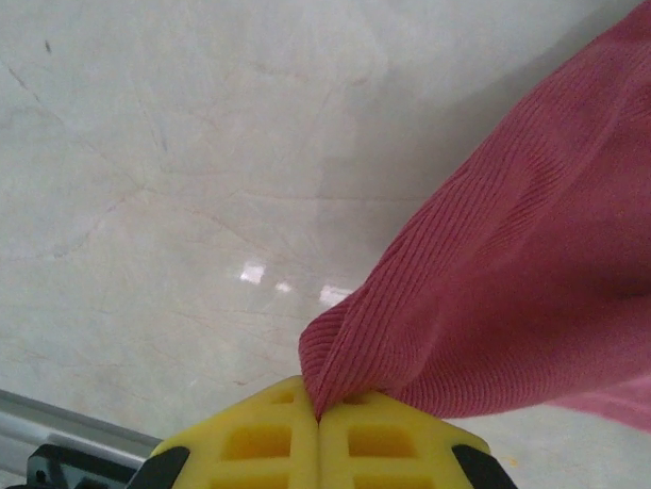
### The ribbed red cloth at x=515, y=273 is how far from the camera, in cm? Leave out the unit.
15.2

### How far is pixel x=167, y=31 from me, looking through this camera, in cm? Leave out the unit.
17.2

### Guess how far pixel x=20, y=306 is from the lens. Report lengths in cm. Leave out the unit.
22.4

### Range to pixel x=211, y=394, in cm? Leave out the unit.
22.7

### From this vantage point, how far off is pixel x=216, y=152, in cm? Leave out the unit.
18.6

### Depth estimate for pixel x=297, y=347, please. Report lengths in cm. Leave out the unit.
21.1

